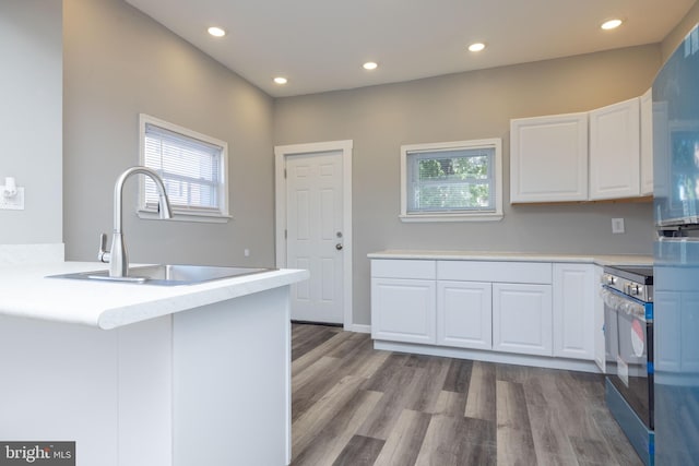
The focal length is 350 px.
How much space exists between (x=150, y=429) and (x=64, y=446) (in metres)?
0.35

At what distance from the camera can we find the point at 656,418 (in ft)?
4.21

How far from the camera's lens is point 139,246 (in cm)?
263

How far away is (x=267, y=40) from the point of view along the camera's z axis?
308cm

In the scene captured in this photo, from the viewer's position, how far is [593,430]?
199cm

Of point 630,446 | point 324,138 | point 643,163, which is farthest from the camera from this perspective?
point 324,138

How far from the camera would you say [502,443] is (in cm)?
187

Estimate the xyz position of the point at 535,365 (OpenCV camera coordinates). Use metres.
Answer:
(1.58, 1.12, 3.00)

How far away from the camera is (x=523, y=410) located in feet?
7.30

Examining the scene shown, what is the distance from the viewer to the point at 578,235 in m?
3.32

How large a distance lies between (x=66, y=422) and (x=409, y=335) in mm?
2662

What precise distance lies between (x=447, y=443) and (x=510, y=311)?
149 cm

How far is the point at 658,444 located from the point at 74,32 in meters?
3.59

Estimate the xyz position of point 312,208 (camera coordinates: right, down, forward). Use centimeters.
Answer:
(-45, -29, 430)

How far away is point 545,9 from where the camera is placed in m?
2.63

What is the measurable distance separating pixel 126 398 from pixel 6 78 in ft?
5.58

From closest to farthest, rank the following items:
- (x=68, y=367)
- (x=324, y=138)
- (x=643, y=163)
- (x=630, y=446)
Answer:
(x=68, y=367), (x=630, y=446), (x=643, y=163), (x=324, y=138)

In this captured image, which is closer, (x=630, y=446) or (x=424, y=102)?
(x=630, y=446)

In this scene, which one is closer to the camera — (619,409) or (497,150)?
(619,409)

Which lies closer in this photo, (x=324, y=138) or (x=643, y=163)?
(x=643, y=163)

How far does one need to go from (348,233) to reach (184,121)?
2.00 meters

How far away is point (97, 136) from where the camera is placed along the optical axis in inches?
92.4

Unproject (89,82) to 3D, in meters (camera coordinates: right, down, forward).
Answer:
(-1.68, -0.97, 2.28)
